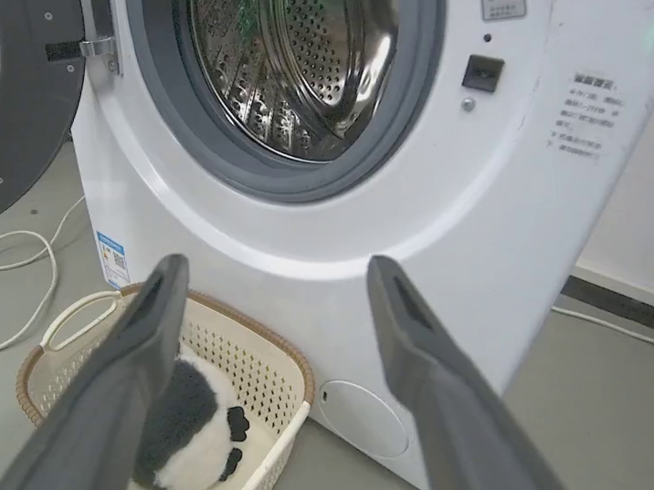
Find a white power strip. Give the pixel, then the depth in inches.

White power strip not found

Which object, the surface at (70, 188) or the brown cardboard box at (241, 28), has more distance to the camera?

Can't see any brown cardboard box

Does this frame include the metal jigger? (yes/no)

No

